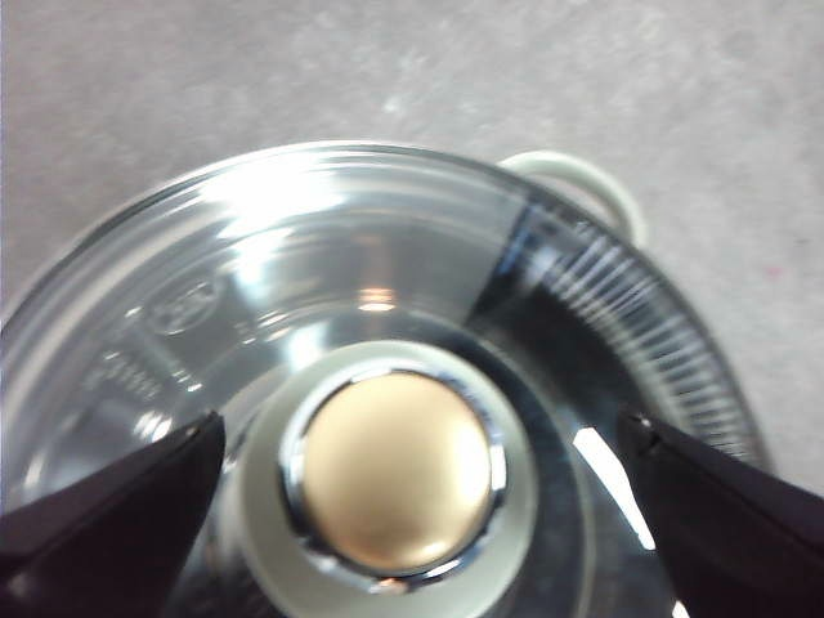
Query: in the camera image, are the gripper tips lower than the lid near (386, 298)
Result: yes
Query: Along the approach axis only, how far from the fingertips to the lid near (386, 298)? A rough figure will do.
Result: 13 centimeters
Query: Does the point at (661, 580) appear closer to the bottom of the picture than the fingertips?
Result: yes
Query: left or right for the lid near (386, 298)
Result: left
